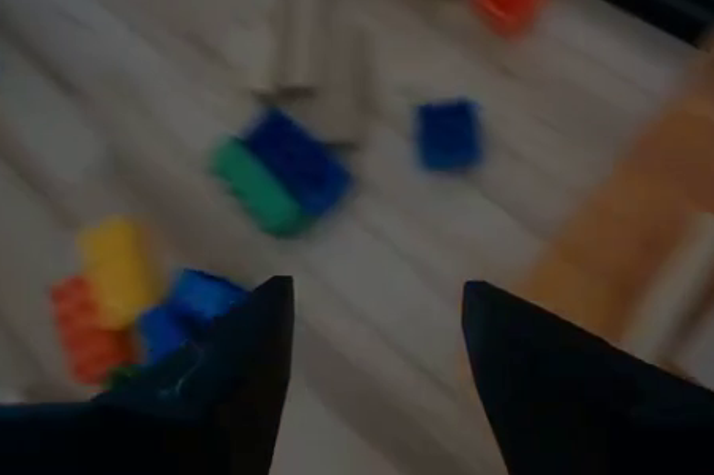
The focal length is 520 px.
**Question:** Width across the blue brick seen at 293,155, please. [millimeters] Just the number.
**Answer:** 30

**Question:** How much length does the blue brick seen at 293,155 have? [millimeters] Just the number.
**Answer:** 66

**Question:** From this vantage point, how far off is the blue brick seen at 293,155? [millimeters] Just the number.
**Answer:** 289

